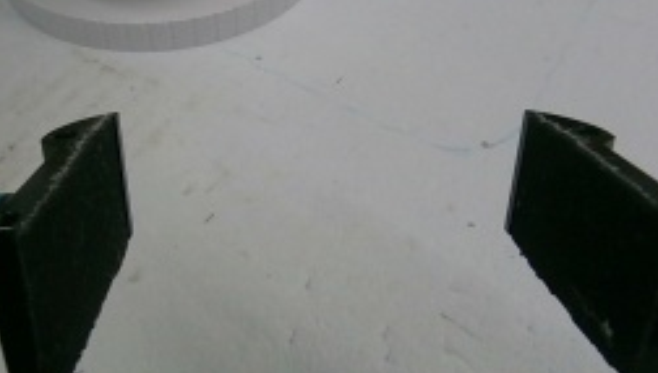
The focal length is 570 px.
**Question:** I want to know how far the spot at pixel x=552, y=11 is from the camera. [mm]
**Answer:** 299 mm.

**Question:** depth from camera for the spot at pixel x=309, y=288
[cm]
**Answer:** 18.7 cm.

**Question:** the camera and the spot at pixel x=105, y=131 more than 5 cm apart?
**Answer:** Yes.

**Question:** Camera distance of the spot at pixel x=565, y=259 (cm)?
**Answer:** 10.0 cm.

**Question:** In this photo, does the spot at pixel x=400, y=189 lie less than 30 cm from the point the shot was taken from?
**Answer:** Yes.

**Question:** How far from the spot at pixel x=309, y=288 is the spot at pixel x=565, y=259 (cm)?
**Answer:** 10.0 cm.

